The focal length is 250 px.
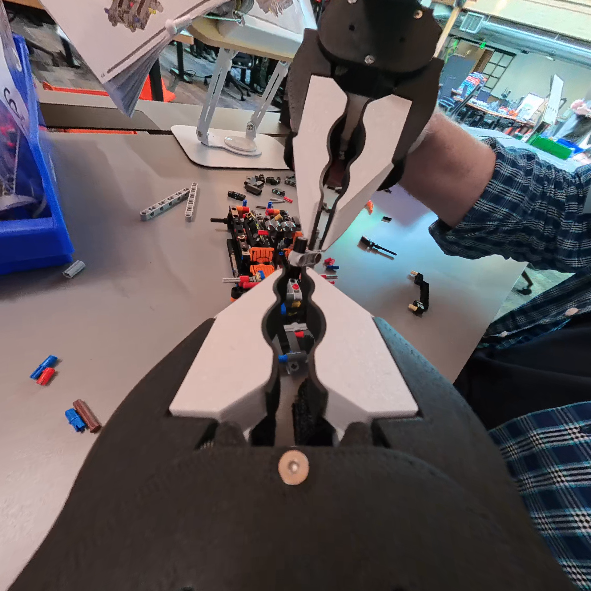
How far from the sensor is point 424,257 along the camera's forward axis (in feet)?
1.314

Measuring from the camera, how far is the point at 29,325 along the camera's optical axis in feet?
0.588

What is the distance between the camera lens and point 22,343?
0.170 meters

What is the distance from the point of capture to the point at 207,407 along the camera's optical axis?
2.53 inches

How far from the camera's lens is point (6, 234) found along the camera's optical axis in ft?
0.544

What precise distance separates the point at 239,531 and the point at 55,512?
15.6 centimetres

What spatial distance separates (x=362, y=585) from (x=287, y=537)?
0.012 metres

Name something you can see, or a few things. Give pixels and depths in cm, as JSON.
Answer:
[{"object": "blue bin", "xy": [30, 243], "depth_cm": 17.7}, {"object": "blue-and-white plaid sleeve", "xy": [524, 204], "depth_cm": 25.9}, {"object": "partly built lego chassis", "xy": [260, 246], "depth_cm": 25.9}]

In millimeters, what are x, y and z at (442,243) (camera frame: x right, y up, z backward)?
(186, 65, -313)

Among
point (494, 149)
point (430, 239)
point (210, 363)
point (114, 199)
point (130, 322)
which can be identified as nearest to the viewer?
point (210, 363)

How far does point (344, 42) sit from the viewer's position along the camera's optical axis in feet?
0.483

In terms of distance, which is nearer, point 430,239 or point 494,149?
point 494,149

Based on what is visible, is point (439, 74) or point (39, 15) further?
point (39, 15)

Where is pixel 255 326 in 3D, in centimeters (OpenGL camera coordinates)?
(-1.5, -1.1, -9.0)

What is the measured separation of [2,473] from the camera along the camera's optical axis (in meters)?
0.129

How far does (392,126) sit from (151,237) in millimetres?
249

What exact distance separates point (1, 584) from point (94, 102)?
2.101ft

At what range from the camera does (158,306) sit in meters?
0.216
